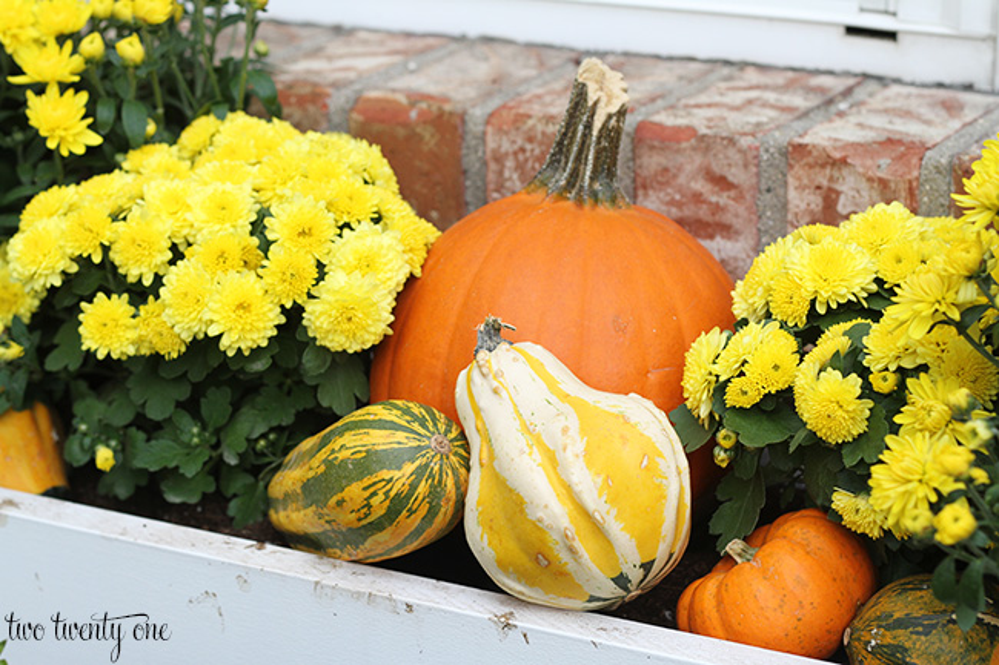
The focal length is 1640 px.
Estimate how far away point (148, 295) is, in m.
1.011
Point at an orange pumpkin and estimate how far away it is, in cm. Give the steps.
Location: (564, 277)
Endpoints: (374, 360), (681, 228)
Size in the image = sqrt((681 - 374)^2 + (360 - 228)^2) = 334 px
Real size: about 19.8 cm
Depth = focal length * real size / size in the image = 1640 * 19.8 / 334 = 97.2 cm
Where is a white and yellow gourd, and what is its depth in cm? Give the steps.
Location: (566, 479)
Endpoints: (480, 329), (640, 593)
Size in the image = sqrt((640 - 480)^2 + (593 - 329)^2) = 309 px
Real size: about 16.4 cm
Depth = focal length * real size / size in the image = 1640 * 16.4 / 309 = 87.0 cm
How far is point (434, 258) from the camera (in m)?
1.016
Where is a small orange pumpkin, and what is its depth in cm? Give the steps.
Location: (783, 587)
Endpoints: (677, 619), (870, 561)
Size in the image = sqrt((870 - 677)^2 + (619 - 561)^2) = 202 px
Real size: about 10.8 cm
Depth = focal length * real size / size in the image = 1640 * 10.8 / 202 = 87.7 cm
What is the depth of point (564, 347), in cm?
94.6
